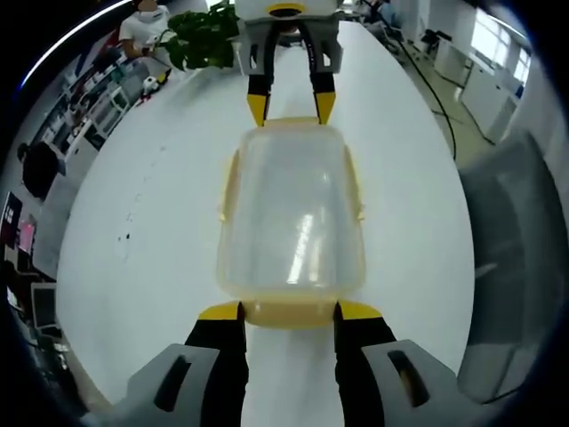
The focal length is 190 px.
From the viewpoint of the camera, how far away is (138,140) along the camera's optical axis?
392mm

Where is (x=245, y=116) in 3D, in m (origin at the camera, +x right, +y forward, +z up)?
(-0.087, 0.336, 0.196)

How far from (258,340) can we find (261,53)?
30.1 centimetres

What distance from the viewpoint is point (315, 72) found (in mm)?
143

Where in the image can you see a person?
(146, 22)

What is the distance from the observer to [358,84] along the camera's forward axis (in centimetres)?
35.5

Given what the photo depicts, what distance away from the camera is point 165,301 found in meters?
0.21

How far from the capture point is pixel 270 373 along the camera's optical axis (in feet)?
0.52

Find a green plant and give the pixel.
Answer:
[203,37]

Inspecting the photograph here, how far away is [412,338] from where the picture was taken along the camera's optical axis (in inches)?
6.05

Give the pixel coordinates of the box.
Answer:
[292, 218]

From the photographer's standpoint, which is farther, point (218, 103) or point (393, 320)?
point (218, 103)

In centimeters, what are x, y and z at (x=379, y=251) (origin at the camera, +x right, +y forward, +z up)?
(10.8, 20.6, -4.5)

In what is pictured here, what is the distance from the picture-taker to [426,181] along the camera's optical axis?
0.23 metres

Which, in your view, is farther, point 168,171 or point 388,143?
point 168,171

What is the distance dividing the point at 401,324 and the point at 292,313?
6.16 inches

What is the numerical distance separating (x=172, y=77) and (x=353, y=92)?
80.7 cm

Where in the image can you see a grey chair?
[511,266]

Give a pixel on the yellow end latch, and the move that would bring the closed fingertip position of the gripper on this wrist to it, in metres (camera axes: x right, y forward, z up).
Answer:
(288, 313), offset (0.002, -0.015, -0.013)

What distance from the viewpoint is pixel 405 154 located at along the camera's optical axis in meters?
0.26

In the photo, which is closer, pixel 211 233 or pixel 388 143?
pixel 211 233

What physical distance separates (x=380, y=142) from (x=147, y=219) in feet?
1.40

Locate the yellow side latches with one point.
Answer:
[229, 185]
